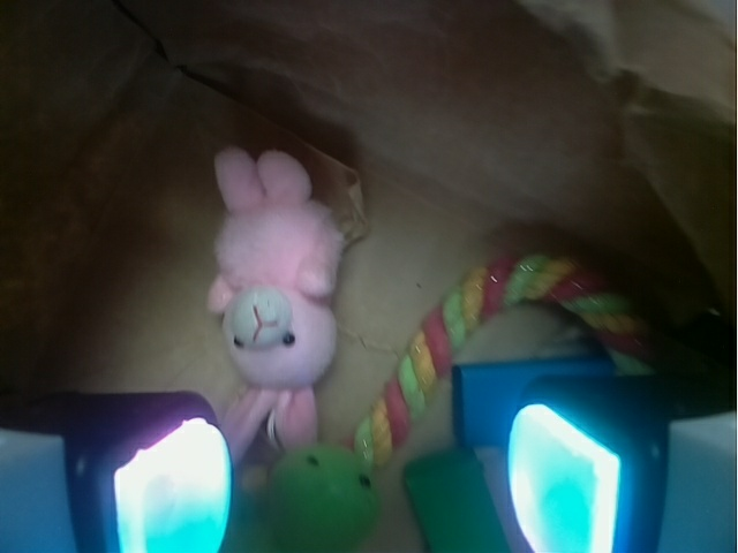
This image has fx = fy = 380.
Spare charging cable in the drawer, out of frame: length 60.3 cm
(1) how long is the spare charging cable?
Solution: 60.3 cm
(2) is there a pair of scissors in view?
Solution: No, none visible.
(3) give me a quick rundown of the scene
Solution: The camera is looking down at a few small items on a brown, creased paper-like surface, maybe inside a bag. There's a pink plush rabbit, a twisted multicolor rope, a round green thing with dark eye-like dots, and a blue and a green block-like object. Two brightly glowing gripper fingers show at the bottom corners, and the rest is fairly dim.
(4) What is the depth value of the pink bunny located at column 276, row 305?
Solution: roughly 11.1 centimeters
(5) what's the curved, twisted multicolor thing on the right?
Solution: It looks like a piece of twisted rope in red, green and yellow.
